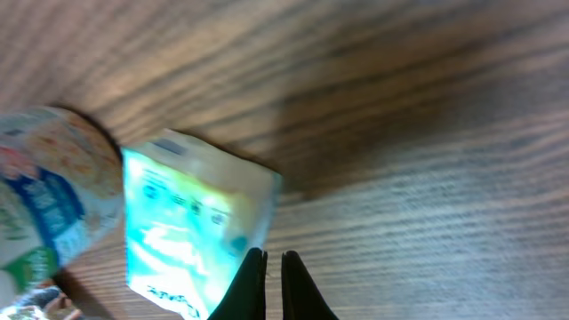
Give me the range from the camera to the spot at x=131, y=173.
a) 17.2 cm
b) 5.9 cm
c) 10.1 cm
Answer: c)
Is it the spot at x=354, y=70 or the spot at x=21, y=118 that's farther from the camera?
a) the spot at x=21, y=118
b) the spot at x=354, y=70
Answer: a)
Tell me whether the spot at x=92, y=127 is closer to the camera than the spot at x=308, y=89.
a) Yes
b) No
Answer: b)
